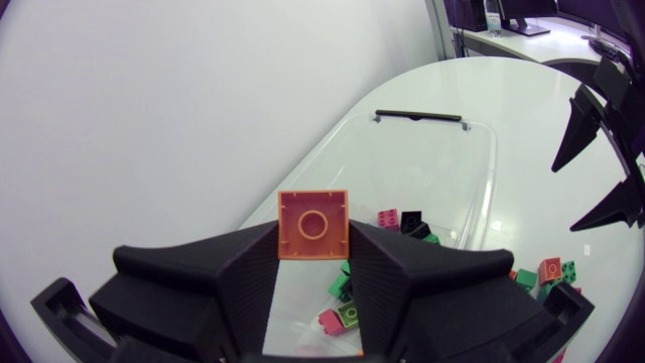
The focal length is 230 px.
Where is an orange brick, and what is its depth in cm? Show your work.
Location: (312, 210)
Edge pixels: (313, 191), (313, 259)
Apparent size = 259 - 191 = 68 px
Physical size ~ 3.1 cm
Depth = focal length * physical size / apparent size = 230 * 3.1 / 68 = 10.5 cm
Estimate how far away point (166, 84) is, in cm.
33.4
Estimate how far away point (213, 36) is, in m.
0.372
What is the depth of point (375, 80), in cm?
77.5
